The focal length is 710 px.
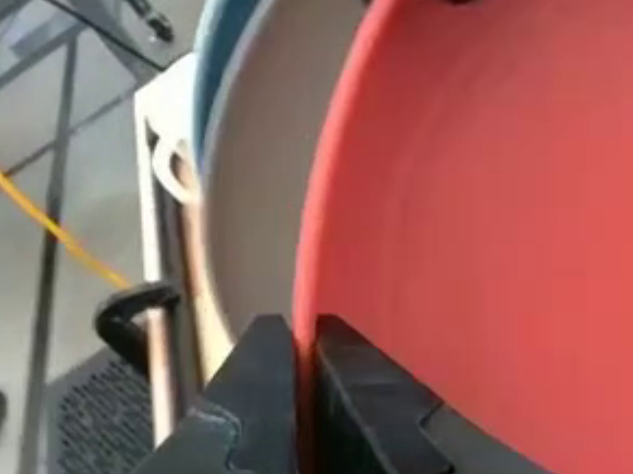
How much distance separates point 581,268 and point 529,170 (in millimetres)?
24

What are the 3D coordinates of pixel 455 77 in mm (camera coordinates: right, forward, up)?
(26, 134, 30)

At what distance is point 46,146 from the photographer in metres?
2.758

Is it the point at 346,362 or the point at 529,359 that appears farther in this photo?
the point at 529,359

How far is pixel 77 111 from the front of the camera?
9.254 feet

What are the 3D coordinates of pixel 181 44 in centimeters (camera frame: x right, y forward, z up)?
(-50.7, 259.0, 72.1)

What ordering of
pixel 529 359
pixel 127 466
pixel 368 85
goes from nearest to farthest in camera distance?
pixel 368 85, pixel 529 359, pixel 127 466

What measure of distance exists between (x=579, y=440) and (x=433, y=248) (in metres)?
0.052

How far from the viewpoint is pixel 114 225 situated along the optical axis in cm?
215.2

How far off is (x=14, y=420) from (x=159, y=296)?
156.0cm

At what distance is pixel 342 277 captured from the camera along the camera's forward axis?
123 millimetres

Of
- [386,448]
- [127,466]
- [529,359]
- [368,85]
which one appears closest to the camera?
[386,448]

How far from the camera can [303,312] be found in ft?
0.334

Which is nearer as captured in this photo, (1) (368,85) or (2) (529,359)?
(1) (368,85)

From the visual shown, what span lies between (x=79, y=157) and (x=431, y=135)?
2604mm

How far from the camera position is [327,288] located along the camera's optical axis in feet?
0.389

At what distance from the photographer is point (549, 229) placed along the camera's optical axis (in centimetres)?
14.9

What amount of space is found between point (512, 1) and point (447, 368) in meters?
0.070

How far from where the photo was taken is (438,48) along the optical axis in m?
0.127

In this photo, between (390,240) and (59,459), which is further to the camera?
(59,459)

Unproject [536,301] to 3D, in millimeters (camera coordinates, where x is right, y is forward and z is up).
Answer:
(44, 150, -13)

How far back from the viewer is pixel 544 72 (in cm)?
14.4
